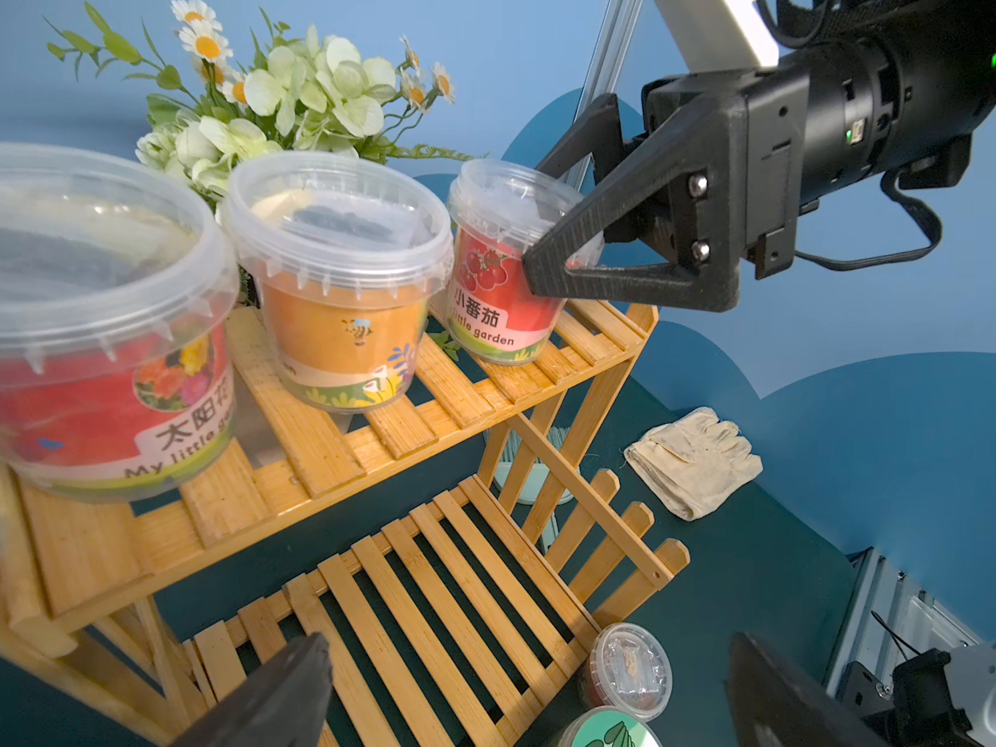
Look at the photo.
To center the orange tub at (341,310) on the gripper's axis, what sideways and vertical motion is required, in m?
0.057 to the left, then 0.054 up
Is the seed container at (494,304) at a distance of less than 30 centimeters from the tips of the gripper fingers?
Yep.
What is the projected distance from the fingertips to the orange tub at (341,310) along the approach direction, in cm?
6.5
